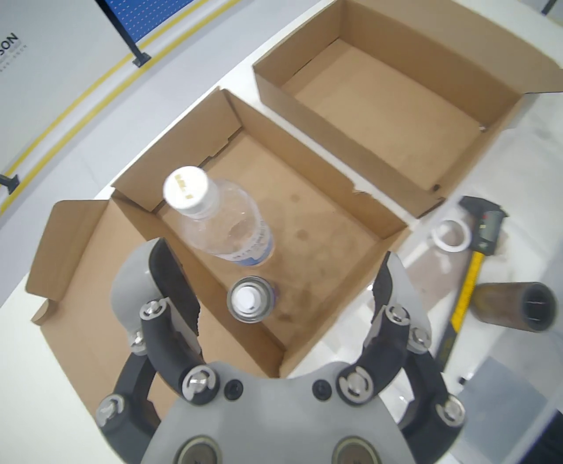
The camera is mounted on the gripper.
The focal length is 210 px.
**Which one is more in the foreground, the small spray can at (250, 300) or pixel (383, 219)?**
The small spray can at (250, 300).

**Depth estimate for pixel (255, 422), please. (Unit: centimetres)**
5.3 centimetres.

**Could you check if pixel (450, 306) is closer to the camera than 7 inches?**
No.

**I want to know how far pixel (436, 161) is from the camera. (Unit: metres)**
0.302 metres.

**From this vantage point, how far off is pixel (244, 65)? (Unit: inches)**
15.2 inches.

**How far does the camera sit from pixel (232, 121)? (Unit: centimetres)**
32.6 centimetres.

